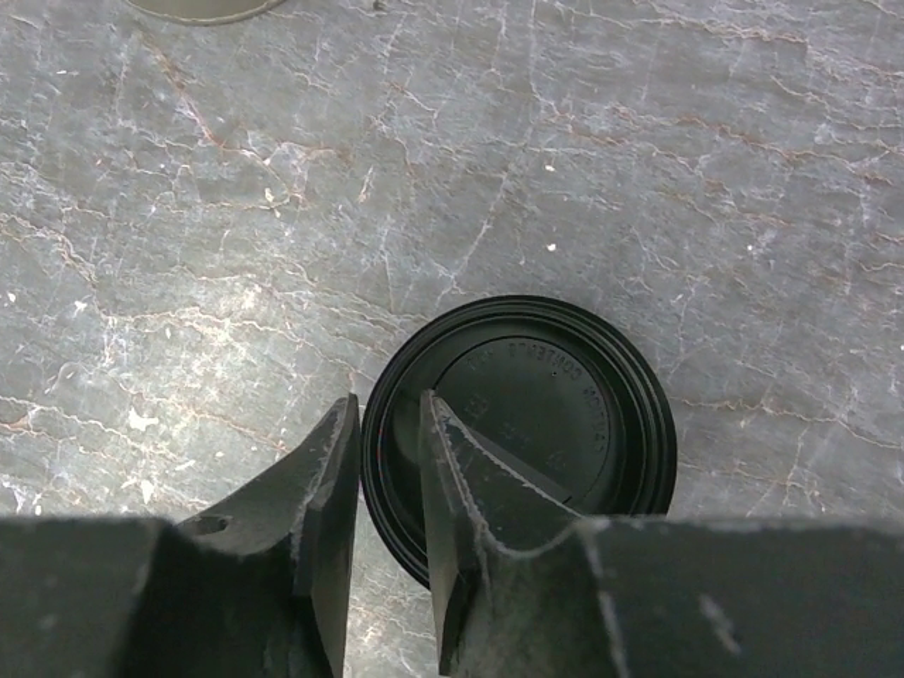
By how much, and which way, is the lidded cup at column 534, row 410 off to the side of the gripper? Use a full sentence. To line the gripper up with the lidded cup at column 534, row 410, it needs to move 0.04 m to the right.
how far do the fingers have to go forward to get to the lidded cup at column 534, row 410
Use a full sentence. Counting only the direction the gripper points, the lidded cup at column 534, row 410 is ahead of the jaw tips by 0.02 m.
